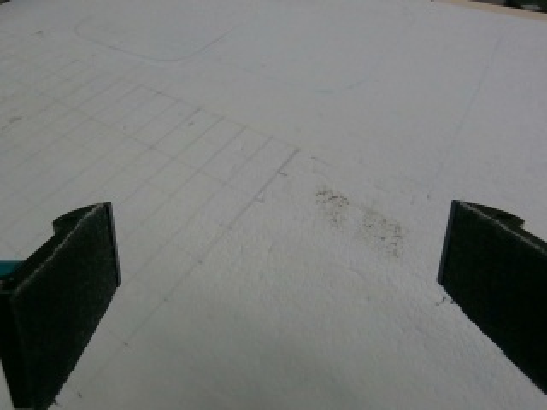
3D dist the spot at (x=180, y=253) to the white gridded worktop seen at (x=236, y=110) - 11.8 cm
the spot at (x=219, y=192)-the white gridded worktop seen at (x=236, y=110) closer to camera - the spot at (x=219, y=192)
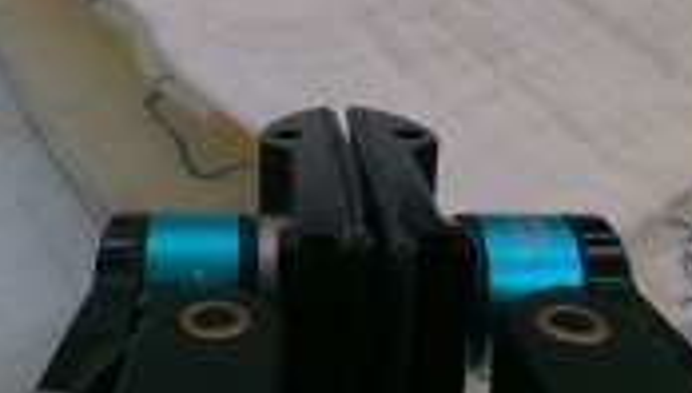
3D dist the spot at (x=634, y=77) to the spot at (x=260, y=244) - 13.4 cm
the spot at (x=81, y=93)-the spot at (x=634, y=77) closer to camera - the spot at (x=81, y=93)
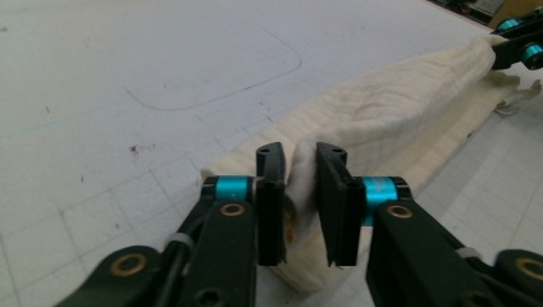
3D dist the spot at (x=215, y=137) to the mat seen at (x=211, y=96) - 3.9 cm
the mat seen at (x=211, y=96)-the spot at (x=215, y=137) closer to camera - the spot at (x=215, y=137)
